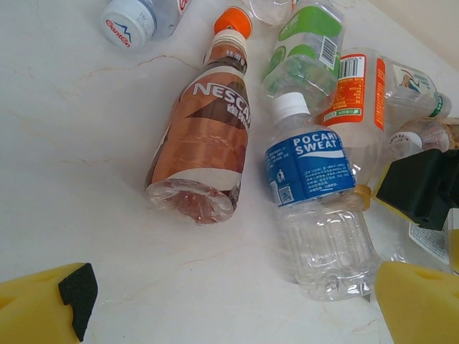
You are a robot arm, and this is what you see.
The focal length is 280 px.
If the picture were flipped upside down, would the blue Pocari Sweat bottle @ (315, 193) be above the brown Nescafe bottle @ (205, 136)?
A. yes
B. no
A
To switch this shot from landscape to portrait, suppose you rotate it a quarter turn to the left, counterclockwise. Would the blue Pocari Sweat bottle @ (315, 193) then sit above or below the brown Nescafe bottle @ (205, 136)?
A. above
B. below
A
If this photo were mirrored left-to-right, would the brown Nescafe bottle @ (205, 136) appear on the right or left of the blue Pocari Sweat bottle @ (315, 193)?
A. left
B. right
B
